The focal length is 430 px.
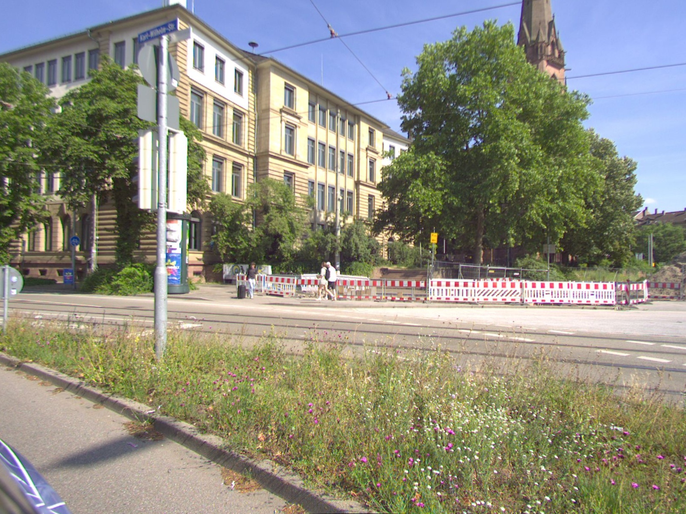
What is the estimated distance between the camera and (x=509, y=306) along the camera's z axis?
18.8m

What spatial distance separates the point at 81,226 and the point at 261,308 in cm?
2606

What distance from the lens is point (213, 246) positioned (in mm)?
35243

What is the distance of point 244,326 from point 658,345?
921cm

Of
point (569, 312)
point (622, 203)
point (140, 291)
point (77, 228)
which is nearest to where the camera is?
point (569, 312)

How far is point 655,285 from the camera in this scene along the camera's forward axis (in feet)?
79.9

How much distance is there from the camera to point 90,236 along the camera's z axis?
34.1m

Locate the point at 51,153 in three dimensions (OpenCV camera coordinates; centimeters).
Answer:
(-1465, -506, 2210)

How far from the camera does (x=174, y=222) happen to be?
931 inches

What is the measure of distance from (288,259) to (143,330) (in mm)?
20441

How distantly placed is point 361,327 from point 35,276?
3685cm

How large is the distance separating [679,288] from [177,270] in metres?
27.9

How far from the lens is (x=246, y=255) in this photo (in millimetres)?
32282

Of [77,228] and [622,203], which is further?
[622,203]

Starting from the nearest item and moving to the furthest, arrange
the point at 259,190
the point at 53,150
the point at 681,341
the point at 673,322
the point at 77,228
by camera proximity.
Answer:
the point at 681,341 → the point at 673,322 → the point at 53,150 → the point at 259,190 → the point at 77,228

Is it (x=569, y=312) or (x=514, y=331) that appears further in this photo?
(x=569, y=312)

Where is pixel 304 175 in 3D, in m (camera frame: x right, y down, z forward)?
(-3.79, -7.77, 42.32)

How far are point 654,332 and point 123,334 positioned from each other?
12.4 meters

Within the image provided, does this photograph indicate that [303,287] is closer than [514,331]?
No

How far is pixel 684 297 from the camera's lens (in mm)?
23061

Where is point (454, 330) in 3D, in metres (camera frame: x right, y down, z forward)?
(2.71, 1.74, 10.30)

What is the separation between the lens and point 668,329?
1062 cm

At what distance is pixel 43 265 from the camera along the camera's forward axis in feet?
120
